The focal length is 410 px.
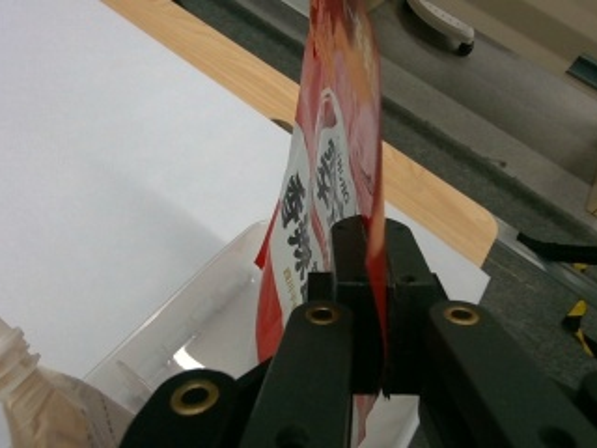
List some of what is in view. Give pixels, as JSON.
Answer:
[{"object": "red packet", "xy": [334, 176]}]

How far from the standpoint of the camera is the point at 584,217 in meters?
1.263

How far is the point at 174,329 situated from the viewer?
0.262 metres

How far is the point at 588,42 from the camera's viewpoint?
1012 millimetres

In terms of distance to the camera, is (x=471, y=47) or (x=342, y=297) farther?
(x=471, y=47)

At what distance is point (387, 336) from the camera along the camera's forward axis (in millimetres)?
78

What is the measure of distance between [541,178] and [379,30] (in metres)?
0.875

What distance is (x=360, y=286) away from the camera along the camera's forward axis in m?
0.079

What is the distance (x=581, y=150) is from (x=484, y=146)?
0.430m

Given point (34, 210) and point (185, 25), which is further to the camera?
point (185, 25)

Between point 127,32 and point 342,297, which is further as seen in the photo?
point 127,32

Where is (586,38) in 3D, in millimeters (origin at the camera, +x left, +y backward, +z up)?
(-767, -1010, 495)

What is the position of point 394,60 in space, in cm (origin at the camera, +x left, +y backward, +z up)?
(-37.8, -155.3, 63.8)

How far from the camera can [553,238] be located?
119.5 cm

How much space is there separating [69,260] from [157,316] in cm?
11.0

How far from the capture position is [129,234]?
1.056 ft

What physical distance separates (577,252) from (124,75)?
3.855 ft

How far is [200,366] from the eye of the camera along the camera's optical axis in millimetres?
276
